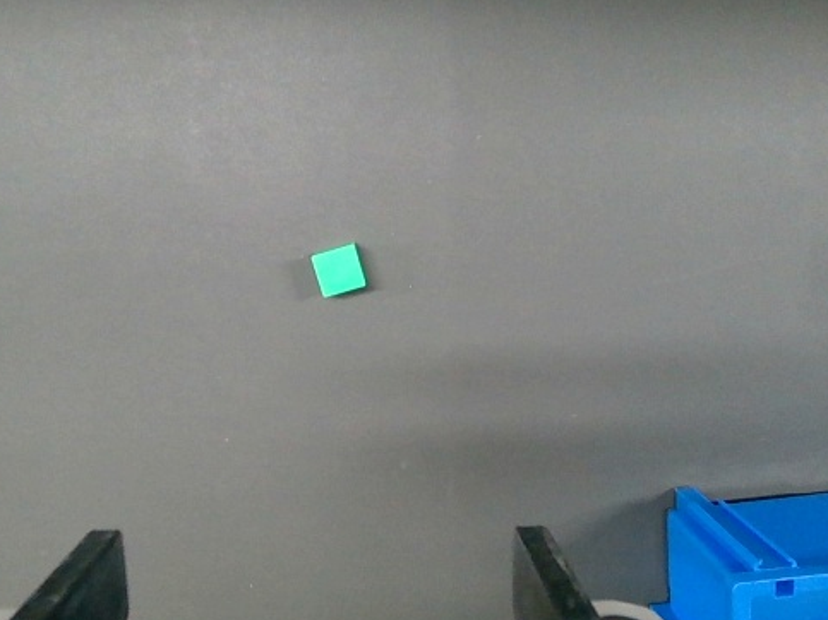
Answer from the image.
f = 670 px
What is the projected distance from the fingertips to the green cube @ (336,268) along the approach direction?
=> 39.2 centimetres
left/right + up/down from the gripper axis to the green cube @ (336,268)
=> left by 1.2 centimetres, up by 7.3 centimetres
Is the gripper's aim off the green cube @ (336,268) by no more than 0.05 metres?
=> no
